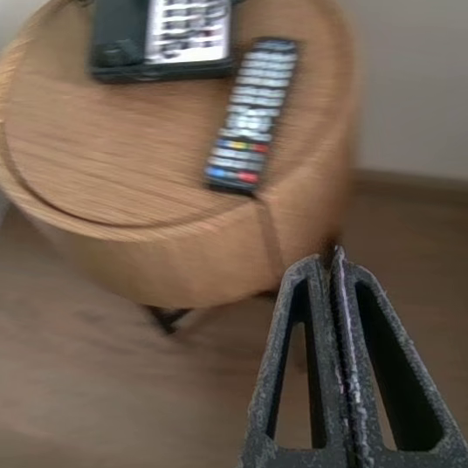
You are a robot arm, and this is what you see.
If the phone is tapped gently on its right side as the camera sees it, so it shifts a bit, are the black remote control and the phone closer together or further apart afterwards? -> Further apart.
In the camera image, which way does the gripper travel when it goes straight from the phone over to the black remote control: right or left? -> Right.
If you spun the picture half a turn, which of the phone or the black remote control would sit higher in the frame? -> The black remote control.
